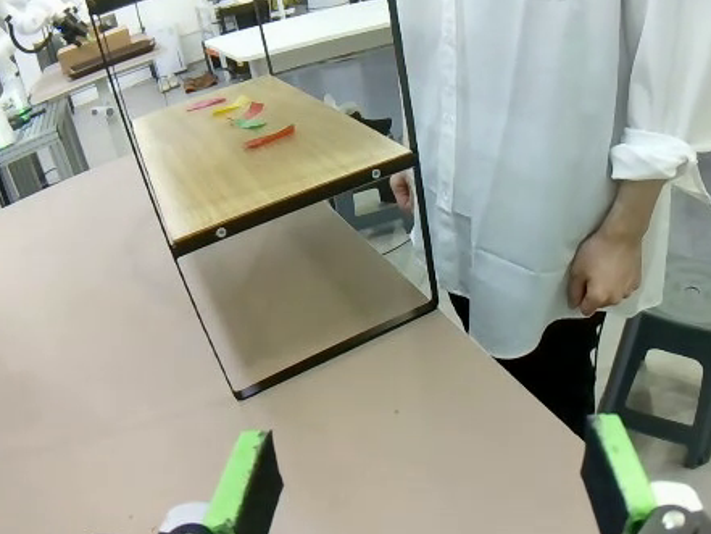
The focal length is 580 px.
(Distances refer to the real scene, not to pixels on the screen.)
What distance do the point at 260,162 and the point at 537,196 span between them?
0.289 m

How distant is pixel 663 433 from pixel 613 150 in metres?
0.951

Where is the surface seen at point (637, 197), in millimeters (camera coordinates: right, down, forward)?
(289, -72, 546)

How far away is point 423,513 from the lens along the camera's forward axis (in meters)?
0.368

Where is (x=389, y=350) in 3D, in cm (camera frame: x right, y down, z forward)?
(3.0, 7.4, 51.1)

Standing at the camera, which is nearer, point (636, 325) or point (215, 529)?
point (215, 529)

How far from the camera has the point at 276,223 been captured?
2.465ft

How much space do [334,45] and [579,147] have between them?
141.5 centimetres

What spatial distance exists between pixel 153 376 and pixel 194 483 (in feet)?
0.485

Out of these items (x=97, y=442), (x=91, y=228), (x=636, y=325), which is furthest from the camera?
(x=636, y=325)

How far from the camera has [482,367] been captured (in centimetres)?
47.4

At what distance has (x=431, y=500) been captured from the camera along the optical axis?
375 mm

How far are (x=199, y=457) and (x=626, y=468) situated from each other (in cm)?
40.2

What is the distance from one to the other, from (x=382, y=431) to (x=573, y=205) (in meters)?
0.320

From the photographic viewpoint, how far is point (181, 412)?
1.607ft

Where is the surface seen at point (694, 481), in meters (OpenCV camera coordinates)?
(0.768, 0.497, 1.109)

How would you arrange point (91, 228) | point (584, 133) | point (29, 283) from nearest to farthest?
point (584, 133) → point (29, 283) → point (91, 228)

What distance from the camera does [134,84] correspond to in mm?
4583

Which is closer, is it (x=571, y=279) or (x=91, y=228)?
(x=571, y=279)

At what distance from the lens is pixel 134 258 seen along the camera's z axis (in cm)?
74.2

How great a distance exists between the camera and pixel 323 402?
472mm

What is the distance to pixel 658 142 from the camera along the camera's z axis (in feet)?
1.664

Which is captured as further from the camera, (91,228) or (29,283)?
(91,228)
